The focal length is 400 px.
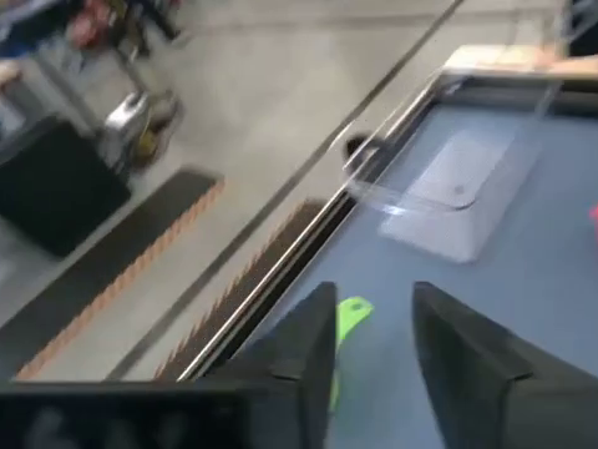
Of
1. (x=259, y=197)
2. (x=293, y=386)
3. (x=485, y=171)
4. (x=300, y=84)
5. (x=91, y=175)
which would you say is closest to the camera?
(x=293, y=386)

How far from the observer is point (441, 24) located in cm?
263.7

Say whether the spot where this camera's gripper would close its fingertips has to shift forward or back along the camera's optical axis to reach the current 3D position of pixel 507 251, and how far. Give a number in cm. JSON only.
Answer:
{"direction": "forward", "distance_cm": 29.6}

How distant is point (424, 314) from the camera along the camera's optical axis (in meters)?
0.09

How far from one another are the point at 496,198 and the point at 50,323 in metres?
2.35

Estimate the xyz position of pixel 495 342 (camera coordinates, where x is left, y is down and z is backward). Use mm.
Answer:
(-34, 20, -67)

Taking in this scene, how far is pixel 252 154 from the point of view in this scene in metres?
2.47

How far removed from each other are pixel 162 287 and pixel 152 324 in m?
0.20

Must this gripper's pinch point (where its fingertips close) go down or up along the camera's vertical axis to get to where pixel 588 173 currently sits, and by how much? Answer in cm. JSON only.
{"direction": "up", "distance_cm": 7.8}

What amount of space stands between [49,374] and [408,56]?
2.58 meters

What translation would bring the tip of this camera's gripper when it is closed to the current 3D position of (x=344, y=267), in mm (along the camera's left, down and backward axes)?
(-34, 31, -367)

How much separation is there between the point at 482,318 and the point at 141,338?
1.95m

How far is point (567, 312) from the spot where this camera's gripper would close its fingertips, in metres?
0.33

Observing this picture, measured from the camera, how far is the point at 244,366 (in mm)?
63

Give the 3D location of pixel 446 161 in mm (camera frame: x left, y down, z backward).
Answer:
(-199, -85, -527)

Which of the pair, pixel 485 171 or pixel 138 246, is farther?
pixel 138 246

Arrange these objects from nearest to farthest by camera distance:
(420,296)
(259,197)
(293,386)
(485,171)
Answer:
(293,386) < (420,296) < (485,171) < (259,197)

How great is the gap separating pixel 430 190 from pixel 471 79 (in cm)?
23.2

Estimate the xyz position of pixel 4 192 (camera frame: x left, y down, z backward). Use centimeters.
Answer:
(152.1, -16.5, -223.7)

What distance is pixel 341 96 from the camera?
8.165ft

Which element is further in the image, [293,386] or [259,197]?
[259,197]

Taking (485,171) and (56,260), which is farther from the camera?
(56,260)

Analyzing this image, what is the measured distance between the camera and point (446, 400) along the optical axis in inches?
3.05

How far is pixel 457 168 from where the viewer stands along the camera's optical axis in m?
0.51

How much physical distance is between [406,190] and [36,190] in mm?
2380

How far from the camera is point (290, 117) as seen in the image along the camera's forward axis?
2.58 m

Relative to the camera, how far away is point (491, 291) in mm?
382
